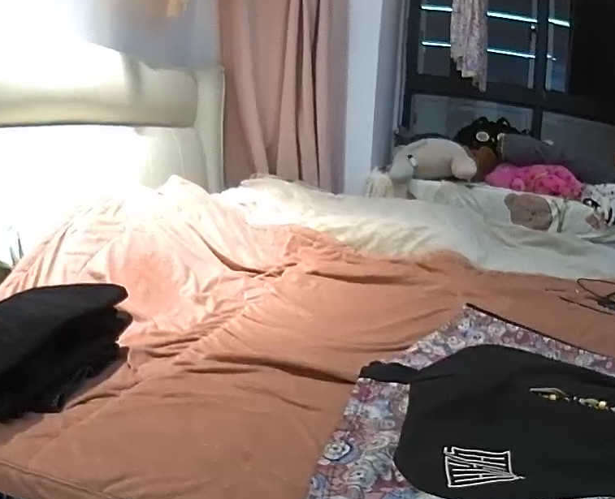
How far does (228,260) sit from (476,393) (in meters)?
0.693

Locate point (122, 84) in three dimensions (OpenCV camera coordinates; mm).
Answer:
(-578, -539, 1438)

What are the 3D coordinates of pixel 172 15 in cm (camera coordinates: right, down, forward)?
(-51.4, -91.0, 170.4)

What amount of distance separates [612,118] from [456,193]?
132.5cm

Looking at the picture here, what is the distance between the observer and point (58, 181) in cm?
116.5

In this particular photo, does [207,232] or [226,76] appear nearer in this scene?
[207,232]

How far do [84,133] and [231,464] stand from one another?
114.0 cm

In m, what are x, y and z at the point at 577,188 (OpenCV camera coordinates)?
(1.112, -0.303, 1.870)

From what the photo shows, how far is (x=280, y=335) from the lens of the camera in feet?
2.623

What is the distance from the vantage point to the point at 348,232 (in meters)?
1.353

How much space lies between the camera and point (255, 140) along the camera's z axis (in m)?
1.994

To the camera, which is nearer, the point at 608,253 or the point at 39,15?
the point at 39,15

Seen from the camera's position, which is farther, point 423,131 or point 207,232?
point 423,131

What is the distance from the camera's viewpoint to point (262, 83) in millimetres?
1944

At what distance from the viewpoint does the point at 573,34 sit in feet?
7.675

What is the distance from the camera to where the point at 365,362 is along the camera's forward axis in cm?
69.8

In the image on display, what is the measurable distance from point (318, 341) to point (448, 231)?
2.408ft

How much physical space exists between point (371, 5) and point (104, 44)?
40.72 inches

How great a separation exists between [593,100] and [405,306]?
2234 millimetres

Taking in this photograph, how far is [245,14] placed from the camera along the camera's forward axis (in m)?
1.874

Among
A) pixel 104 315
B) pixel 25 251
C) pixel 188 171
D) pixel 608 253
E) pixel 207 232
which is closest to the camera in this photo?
pixel 104 315

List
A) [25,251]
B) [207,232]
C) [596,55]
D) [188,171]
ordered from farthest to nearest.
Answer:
[596,55]
[188,171]
[207,232]
[25,251]

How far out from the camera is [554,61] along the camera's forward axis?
94.95 inches
